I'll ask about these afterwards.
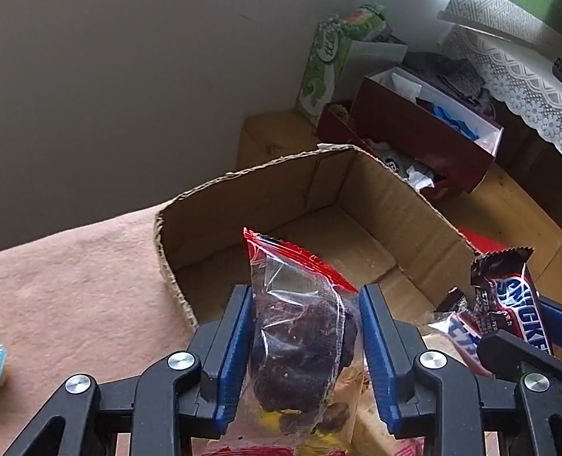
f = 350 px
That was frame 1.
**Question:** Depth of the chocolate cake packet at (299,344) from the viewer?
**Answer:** around 9.4 centimeters

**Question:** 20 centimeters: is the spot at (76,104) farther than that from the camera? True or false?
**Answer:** true

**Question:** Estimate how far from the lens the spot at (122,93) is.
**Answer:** around 58.6 centimeters

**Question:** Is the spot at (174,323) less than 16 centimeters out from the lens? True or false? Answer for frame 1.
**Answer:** false

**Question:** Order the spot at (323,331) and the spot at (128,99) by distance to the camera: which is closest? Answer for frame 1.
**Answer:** the spot at (323,331)

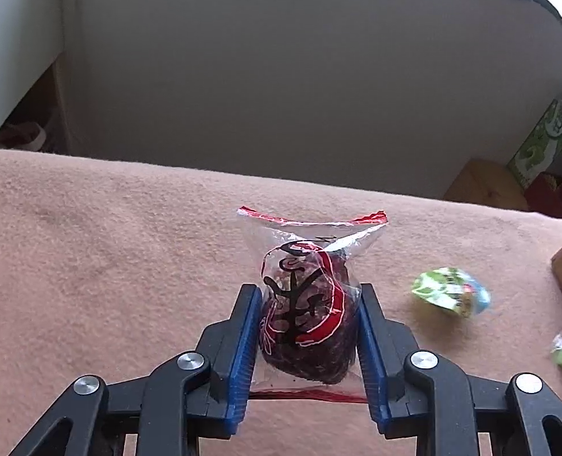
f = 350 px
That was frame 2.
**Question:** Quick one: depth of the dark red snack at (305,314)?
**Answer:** around 9.5 centimeters

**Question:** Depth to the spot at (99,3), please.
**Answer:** around 46.0 centimeters

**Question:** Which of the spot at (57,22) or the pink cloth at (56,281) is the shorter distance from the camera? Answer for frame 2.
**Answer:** the pink cloth at (56,281)

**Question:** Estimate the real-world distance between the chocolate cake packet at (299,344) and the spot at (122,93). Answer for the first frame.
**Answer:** around 64.5 centimeters

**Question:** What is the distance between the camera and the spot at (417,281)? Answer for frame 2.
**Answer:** around 20.6 centimeters

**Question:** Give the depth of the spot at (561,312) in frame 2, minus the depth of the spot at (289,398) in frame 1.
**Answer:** 12.9 centimeters

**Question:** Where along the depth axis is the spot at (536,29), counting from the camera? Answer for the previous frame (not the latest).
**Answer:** around 106.7 centimeters

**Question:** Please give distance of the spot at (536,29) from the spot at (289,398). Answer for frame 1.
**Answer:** around 174.1 centimeters

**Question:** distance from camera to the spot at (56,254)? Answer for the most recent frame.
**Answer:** around 17.1 centimeters

